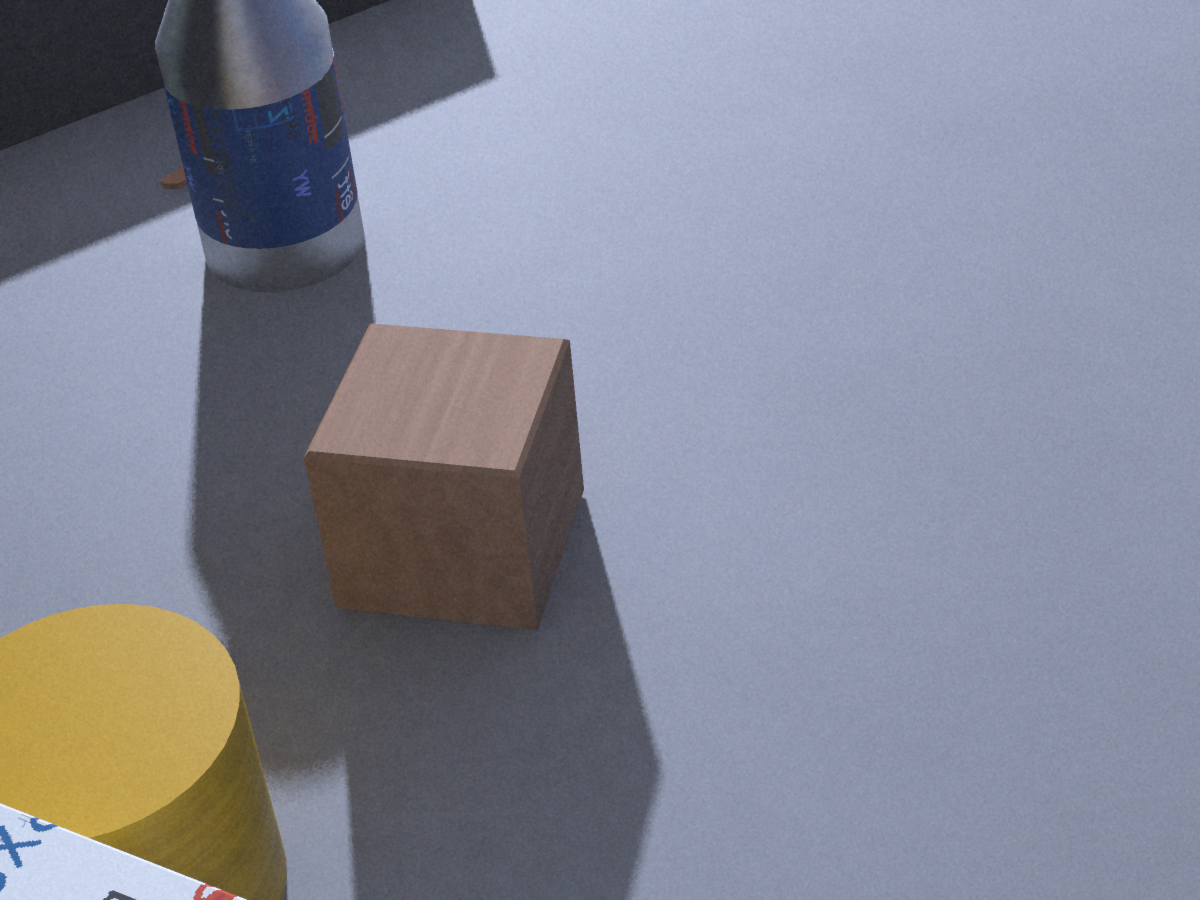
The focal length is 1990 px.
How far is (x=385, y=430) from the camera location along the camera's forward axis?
0.43m

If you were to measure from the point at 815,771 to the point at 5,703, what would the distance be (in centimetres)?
16.4

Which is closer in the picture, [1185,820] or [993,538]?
[1185,820]

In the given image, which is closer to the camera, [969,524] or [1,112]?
[969,524]

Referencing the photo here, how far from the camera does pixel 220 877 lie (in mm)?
373

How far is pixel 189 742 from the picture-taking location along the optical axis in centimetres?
36.4

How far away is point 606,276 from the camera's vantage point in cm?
55.6

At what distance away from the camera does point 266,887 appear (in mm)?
391

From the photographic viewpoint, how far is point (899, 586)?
17.96 inches

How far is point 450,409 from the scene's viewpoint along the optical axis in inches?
17.28

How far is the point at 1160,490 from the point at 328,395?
0.21 metres

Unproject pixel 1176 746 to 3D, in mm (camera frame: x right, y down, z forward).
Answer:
(120, 62, 415)

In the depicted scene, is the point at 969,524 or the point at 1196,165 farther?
the point at 1196,165

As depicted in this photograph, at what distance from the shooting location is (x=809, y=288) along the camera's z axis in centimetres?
54.6

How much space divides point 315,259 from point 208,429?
6.7 cm

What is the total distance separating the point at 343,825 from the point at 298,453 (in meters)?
0.12

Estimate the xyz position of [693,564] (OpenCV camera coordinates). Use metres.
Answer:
(0.022, 0.027, 0.466)
